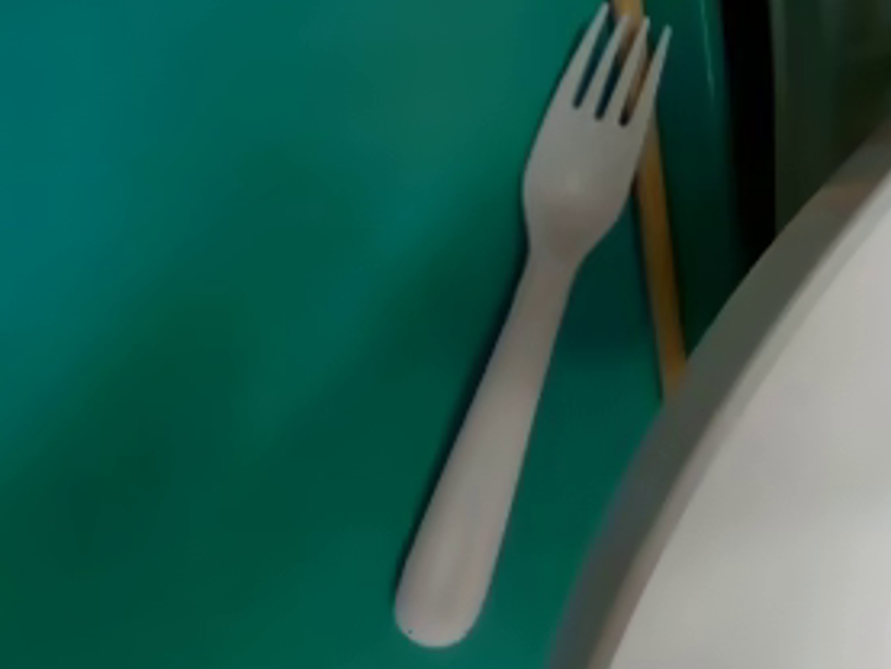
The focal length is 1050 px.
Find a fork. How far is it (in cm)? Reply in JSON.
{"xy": [593, 127], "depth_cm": 24.7}
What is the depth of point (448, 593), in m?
0.269
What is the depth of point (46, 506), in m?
0.251
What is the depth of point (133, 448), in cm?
25.1
